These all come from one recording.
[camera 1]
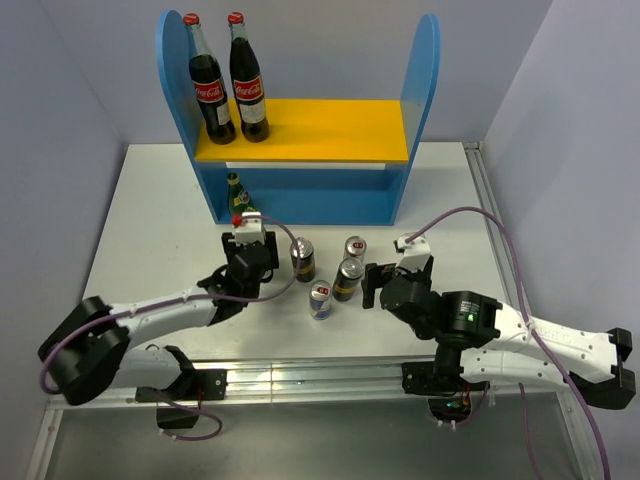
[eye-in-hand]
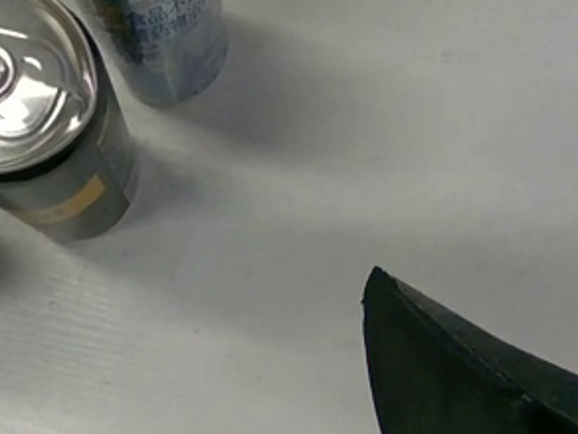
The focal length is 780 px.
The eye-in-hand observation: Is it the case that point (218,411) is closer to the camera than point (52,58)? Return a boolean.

False

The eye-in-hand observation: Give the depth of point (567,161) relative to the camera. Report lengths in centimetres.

Roughly 34.0 centimetres.

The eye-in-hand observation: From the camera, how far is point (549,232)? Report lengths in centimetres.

Roughly 33.5 centimetres.

